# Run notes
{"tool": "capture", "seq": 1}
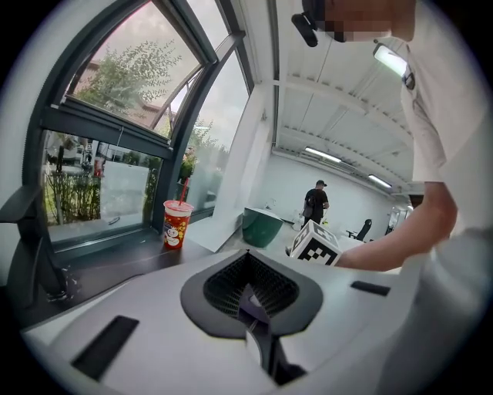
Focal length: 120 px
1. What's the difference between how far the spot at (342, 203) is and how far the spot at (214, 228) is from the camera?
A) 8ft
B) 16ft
A) 8ft
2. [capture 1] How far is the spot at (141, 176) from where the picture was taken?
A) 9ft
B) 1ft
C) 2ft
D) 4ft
C) 2ft
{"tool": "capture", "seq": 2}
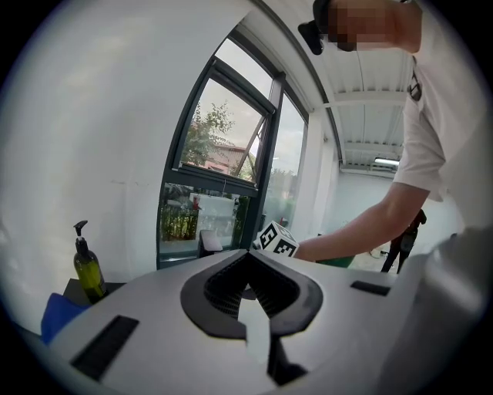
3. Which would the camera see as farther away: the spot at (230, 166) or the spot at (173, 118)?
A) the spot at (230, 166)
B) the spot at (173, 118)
A) the spot at (230, 166)
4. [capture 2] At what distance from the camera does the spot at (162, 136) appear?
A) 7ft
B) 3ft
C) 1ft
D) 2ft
C) 1ft
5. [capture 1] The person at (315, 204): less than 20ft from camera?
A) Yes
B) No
A) Yes
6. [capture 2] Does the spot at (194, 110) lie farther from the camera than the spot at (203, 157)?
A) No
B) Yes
A) No
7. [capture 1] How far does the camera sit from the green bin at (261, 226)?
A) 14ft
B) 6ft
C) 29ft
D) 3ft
B) 6ft
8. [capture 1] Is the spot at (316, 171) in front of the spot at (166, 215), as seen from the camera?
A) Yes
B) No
B) No
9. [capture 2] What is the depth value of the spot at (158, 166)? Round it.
1ft
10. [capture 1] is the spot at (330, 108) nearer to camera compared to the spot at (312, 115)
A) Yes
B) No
A) Yes
